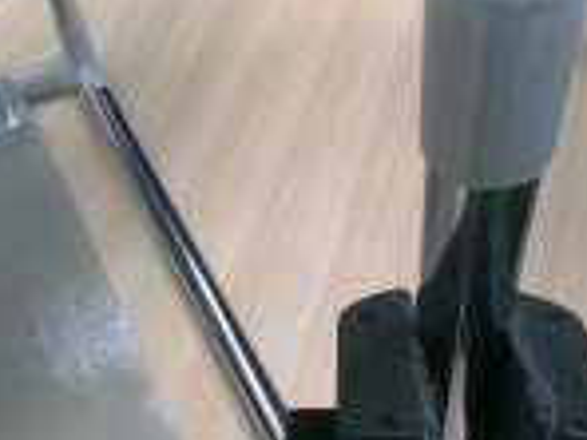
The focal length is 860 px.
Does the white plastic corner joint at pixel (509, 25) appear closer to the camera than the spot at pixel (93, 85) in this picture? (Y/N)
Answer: Y
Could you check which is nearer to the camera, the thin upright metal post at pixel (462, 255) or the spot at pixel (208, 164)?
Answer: Closer: the thin upright metal post at pixel (462, 255)
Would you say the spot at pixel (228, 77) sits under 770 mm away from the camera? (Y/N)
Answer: Y
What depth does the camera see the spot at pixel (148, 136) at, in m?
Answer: Somewhere near 0.339 m.
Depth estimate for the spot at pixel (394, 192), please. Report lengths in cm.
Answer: Roughly 31.1 cm.
